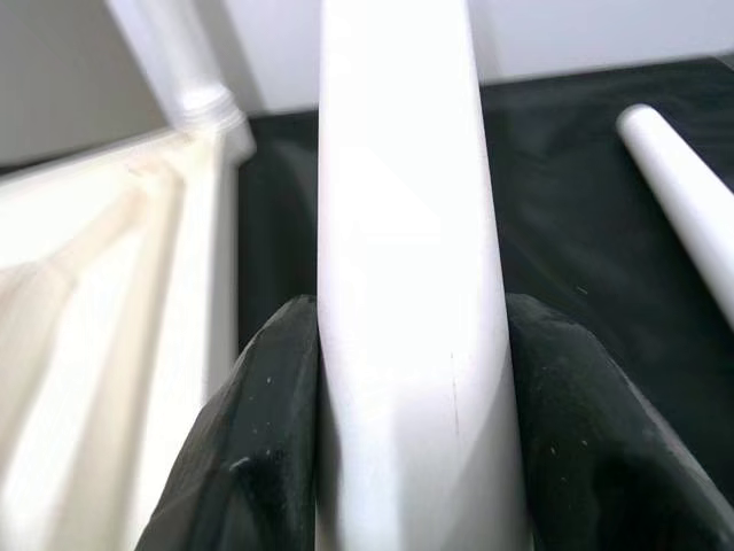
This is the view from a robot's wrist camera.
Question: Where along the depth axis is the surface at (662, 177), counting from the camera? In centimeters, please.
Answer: Around 28.3 centimeters.

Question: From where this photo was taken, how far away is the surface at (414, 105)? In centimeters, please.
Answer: Around 9.1 centimeters.

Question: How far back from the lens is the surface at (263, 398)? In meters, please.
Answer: Around 0.062 meters.

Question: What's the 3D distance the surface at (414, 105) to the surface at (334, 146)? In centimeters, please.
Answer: Around 1.8 centimeters.

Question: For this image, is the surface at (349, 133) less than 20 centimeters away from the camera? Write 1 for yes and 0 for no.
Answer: 1

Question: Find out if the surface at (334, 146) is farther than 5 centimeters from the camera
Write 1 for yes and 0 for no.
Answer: 1

